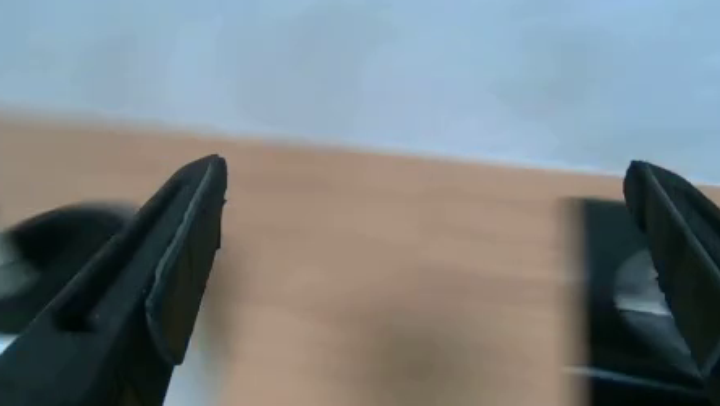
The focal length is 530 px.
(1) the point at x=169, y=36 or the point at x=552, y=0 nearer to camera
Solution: The point at x=552, y=0
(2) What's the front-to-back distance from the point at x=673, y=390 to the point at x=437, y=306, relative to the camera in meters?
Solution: About 0.103 meters
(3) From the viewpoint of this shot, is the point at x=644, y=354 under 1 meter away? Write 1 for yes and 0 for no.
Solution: 1
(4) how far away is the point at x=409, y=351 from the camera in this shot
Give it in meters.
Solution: About 0.564 meters
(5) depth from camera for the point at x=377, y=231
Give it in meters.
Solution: About 0.721 meters
